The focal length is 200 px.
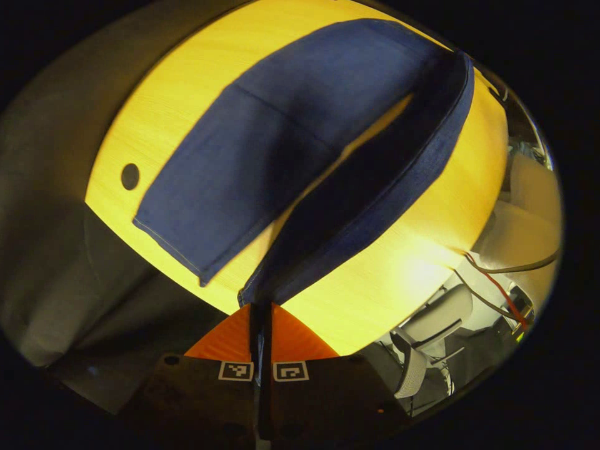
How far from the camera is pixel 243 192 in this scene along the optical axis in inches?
9.98

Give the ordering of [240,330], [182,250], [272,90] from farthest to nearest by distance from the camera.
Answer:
1. [182,250]
2. [272,90]
3. [240,330]

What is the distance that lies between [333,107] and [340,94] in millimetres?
26

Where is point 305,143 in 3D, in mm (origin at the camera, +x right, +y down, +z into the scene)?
(11, -116, 233)

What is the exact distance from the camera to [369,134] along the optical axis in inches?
8.98

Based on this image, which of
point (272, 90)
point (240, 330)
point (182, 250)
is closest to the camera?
point (240, 330)

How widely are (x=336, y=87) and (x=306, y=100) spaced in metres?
0.049

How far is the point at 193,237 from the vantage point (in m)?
0.276

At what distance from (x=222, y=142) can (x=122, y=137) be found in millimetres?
217

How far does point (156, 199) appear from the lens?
25.1cm

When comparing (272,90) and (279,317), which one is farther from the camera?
(272,90)

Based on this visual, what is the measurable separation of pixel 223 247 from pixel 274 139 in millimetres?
189

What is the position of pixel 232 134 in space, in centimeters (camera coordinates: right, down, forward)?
(-8.3, -13.7, 22.6)

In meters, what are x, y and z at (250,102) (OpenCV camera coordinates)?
(-0.055, -0.185, 0.211)

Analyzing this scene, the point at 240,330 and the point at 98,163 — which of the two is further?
the point at 98,163

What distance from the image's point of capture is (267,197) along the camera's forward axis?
0.256 meters

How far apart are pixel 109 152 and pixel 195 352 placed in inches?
16.42

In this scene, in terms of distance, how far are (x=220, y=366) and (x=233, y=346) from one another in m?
0.023

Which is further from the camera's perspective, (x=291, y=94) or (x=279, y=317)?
(x=291, y=94)

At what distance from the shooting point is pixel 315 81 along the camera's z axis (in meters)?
0.200

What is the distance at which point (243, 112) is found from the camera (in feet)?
0.709

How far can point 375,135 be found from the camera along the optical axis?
217 mm

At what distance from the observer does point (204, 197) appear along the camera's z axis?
0.835ft
